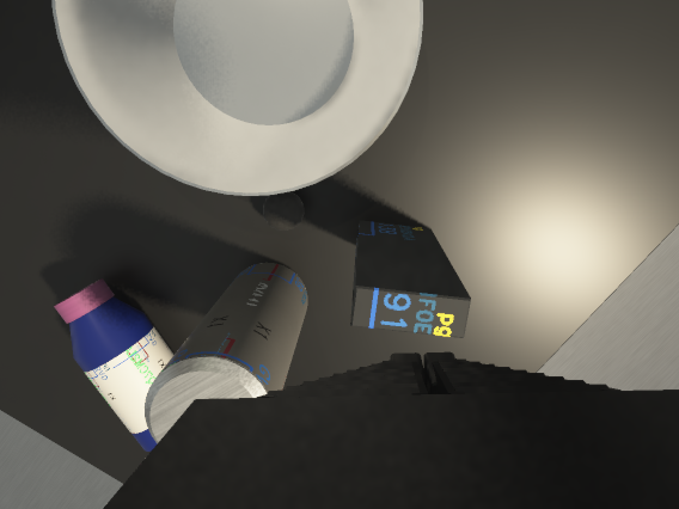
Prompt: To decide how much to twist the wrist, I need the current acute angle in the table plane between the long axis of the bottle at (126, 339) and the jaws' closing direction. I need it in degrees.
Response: 63°.

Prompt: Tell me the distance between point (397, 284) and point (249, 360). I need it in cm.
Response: 7.1 cm.

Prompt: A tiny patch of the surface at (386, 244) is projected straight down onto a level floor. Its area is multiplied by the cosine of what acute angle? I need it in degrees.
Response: 90°.

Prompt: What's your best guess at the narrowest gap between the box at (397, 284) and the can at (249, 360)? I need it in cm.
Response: 4.3 cm.

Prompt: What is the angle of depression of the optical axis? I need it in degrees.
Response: 73°.

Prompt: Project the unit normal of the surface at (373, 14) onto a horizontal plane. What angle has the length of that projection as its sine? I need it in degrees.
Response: 53°.

